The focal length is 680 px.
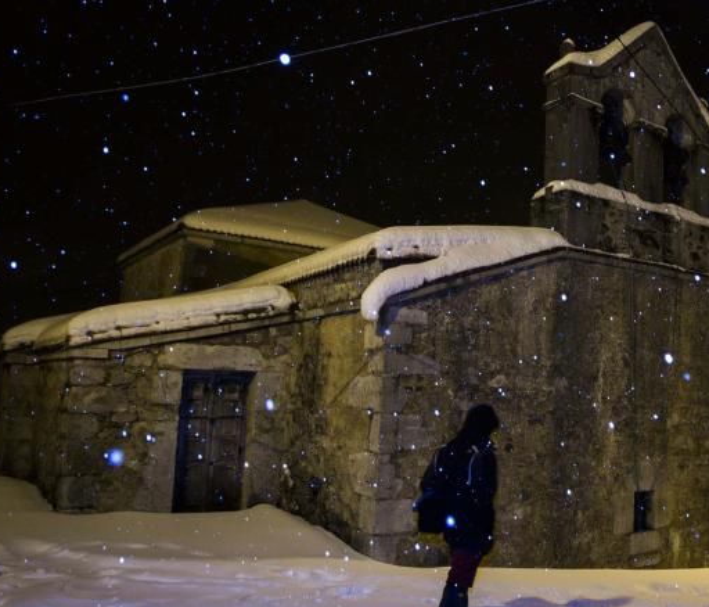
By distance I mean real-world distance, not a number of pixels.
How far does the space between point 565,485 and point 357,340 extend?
3.10 m

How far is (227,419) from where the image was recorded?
31.4 ft

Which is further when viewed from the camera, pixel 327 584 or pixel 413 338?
pixel 413 338

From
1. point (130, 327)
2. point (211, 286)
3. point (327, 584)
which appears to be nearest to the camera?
point (327, 584)

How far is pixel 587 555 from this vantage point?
8.19 m

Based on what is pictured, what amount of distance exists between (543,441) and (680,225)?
421 centimetres

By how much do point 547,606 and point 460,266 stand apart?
371cm

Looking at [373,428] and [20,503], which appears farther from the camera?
[20,503]

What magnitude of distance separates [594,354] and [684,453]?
2.25 m

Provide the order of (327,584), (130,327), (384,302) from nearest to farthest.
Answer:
(327,584), (384,302), (130,327)

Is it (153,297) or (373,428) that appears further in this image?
(153,297)

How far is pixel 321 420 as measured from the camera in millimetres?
8622

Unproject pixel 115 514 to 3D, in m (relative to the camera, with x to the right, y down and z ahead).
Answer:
(-2.91, 2.59, 8.47)

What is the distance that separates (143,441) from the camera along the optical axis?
29.3 ft

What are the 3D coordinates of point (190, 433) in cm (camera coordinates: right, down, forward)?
(-223, 177, 938)

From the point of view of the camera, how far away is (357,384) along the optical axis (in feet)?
25.7

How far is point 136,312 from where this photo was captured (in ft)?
29.6

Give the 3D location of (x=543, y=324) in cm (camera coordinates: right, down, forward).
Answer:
(234, 26, 825)

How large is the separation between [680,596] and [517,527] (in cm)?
206

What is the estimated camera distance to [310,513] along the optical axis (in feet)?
28.2

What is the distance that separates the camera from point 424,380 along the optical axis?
760cm

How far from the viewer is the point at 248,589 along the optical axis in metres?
5.90

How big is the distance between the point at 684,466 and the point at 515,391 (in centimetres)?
325
